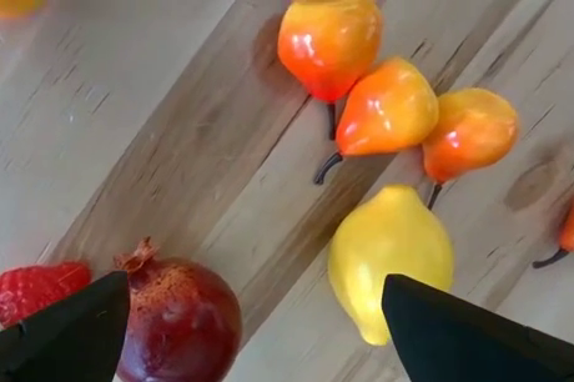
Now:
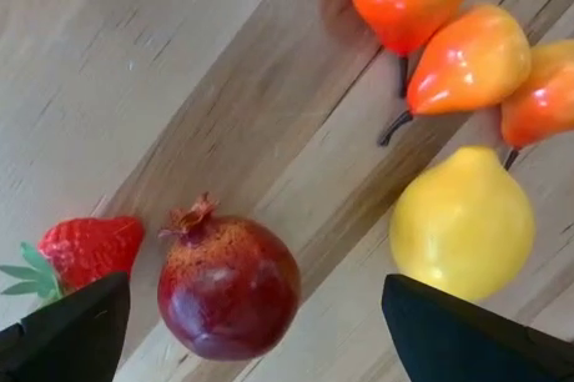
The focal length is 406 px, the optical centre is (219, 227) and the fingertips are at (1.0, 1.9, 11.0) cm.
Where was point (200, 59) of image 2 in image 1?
[139, 109]
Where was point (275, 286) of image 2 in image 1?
[214, 328]
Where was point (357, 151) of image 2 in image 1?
[295, 189]
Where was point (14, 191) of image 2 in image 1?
out of view
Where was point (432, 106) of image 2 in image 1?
[358, 149]
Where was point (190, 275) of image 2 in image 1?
[132, 320]
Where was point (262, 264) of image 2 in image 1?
[202, 307]
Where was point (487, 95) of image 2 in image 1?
[404, 139]
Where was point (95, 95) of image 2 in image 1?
[37, 146]
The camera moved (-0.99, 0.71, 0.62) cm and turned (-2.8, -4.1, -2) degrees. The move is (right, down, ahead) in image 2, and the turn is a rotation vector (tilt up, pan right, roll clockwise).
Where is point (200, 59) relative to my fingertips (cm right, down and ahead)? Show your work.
Same point in image 1: (139, 109)
Lens distortion: small
With the camera's turn undone = (139, 109) rotated by (2.8, 4.1, 2) degrees = (172, 86)
Shift in x = 172 − 200 = -28 px
Pixels from centre = 172 − 219 = -47 px
Depth = (focal length × move right − pixels from centre × move ahead) ÷ shift = (406 × (-0.99) − (-47) × 0.62) ÷ (-28) = (-401.94 − (-29.14)) ÷ (-28) = -372.8 ÷ (-28) = 13.3 cm
Right of the camera = (x − centre x) × depth ÷ focal length = (200 − 219) × 13.3 ÷ 406 = -0.6 cm
Down from the camera = (y − centre y) × depth ÷ focal length = (59 − 227) × 13.3 ÷ 406 = -5.5 cm
Offset = (right, down, depth) − fingertips = (-0.6, -5.5, 13.3) − (1.0, 1.9, 11.0) = (-1.6, -7.4, 2.3) cm
Between the fingers? no
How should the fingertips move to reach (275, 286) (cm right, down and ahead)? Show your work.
Same point in image 1: (214, 328)
Lens distortion: small
With the camera's turn undone = (214, 328) rotated by (2.8, 4.1, 2) degrees = (240, 308)
Shift in x = 240 − 275 = -35 px
Pixels from centre = 240 − 219 = 21 px
Depth = (focal length × move right − pixels from centre × move ahead) ÷ shift = (406 × (-0.99) − 21 × 0.62) ÷ (-35) = (-401.94 − 13.02) ÷ (-35) = -414.96 ÷ (-35) = 11.9 cm
Right of the camera = (x − centre x) × depth ÷ focal length = (275 − 219) × 11.9 ÷ 406 = 1.6 cm
Down from the camera = (y − centre y) × depth ÷ focal length = (286 − 227) × 11.9 ÷ 406 = 1.7 cm
Offset = (right, down, depth) − fingertips = (1.6, 1.7, 11.9) − (1.0, 1.9, 11.0) = (0.6, -0.2, 0.9) cm
Between the fingers? maybe
